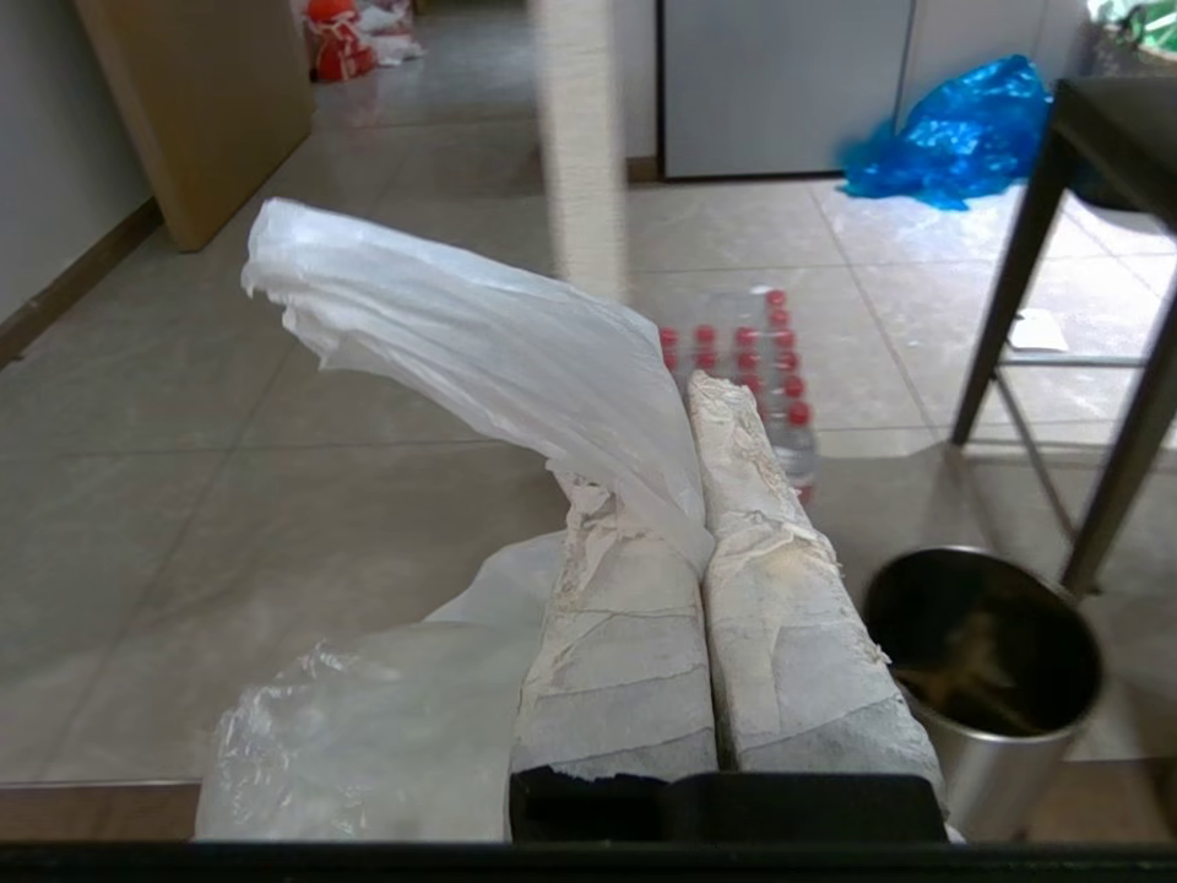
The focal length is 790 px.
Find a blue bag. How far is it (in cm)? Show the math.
Position in the image: (950, 136)
Edges: (925, 94), (971, 200)
Span in pixels = √((971 - 925)² + (200 - 94)²) = 116 px
Real span ≈ 31.1 cm
Depth = focal length · real span / span in pixels = 790 · 31.1 / 116 = 211.8 cm
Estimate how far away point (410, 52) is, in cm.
360.1
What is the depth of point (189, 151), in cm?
200.6
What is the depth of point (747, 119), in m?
2.144
